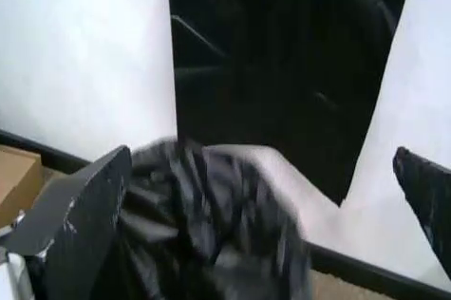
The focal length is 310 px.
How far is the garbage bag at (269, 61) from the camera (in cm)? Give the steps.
Actual span: about 28.3 cm
Edge pixels: (174, 61), (385, 61)
Apparent span = 385 - 174 = 211 px
Depth = focal length * actual span / apparent span = 310 * 28.3 / 211 = 41.6 cm
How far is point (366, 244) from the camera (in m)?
0.573
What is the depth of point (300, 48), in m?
0.420
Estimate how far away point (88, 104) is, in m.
0.638
